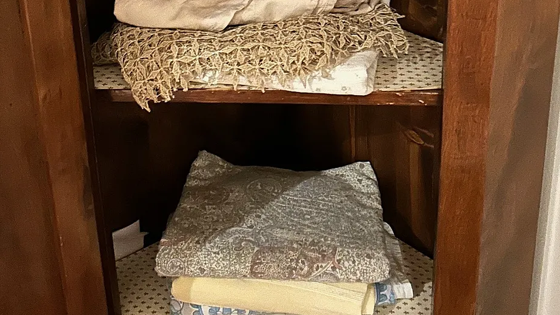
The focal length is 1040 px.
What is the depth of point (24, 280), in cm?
141.2
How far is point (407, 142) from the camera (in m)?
1.708
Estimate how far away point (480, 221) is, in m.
1.384
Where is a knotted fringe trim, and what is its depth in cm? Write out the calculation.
Location: (245, 53)
Edge pixels: (96, 62), (403, 34)
Size in the image = sqrt((403 - 96)^2 + (62 - 34)^2) = 308 px
Actual size: about 41.4 cm
Distance = focal length * actual size / size in the image = 1040 * 41.4 / 308 = 139.8 cm
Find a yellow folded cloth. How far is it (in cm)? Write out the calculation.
Location: (280, 297)
Edge pixels: (171, 288), (374, 303)
Size in the image = sqrt((374 - 171)^2 + (303 - 288)^2) = 204 px
Actual size: about 30.0 cm
Distance = focal length * actual size / size in the image = 1040 * 30.0 / 204 = 152.9 cm
